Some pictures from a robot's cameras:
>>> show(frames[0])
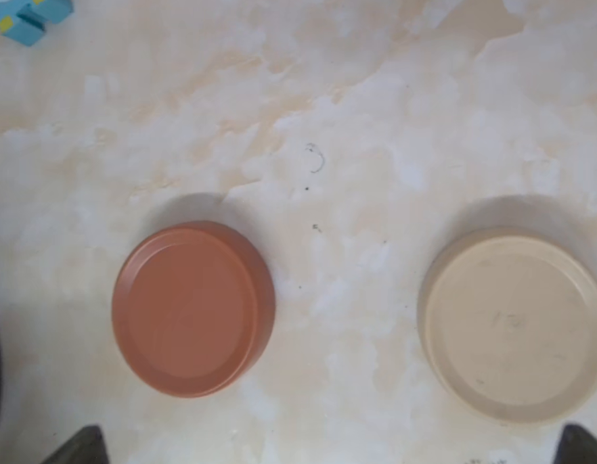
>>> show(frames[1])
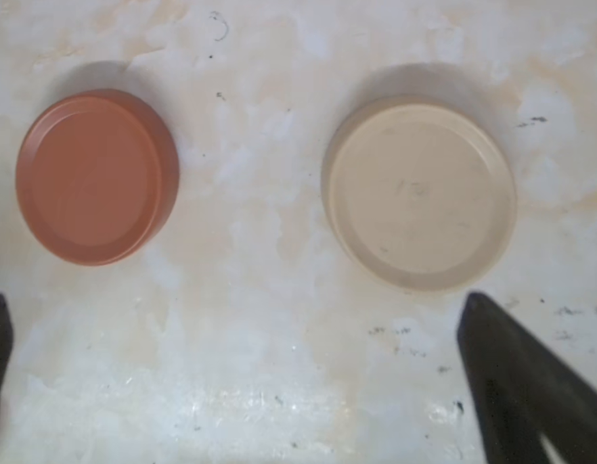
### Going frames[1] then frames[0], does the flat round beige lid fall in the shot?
Yes

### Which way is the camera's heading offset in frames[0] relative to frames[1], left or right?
Left

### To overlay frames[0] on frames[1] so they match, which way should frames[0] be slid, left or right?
Left

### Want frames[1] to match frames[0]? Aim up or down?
Up

